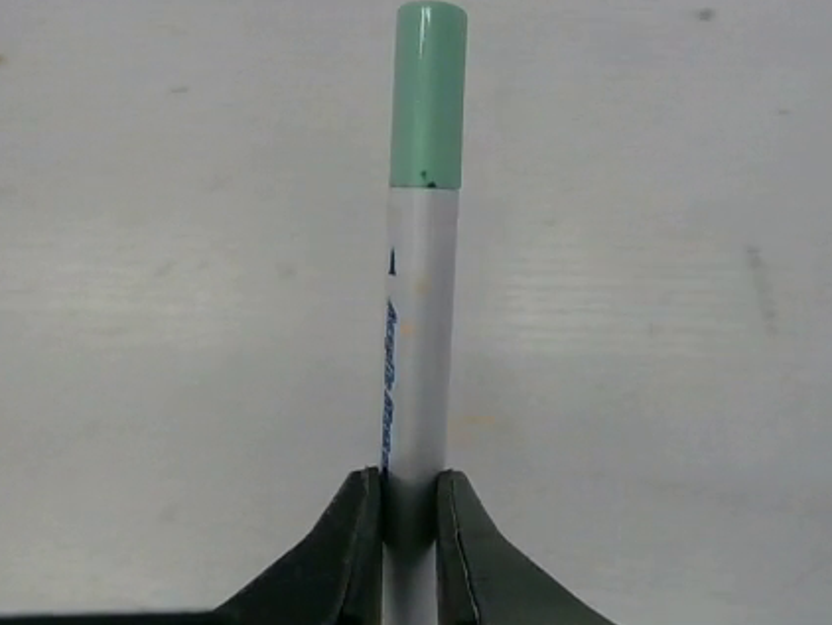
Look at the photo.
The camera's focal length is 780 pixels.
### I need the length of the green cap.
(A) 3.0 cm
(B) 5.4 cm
(A)

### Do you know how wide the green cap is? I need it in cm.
1.2 cm

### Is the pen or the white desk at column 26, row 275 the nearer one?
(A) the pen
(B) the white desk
(A)

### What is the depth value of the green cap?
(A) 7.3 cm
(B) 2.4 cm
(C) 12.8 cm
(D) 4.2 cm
(C)

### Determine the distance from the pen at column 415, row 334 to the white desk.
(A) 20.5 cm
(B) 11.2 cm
(A)

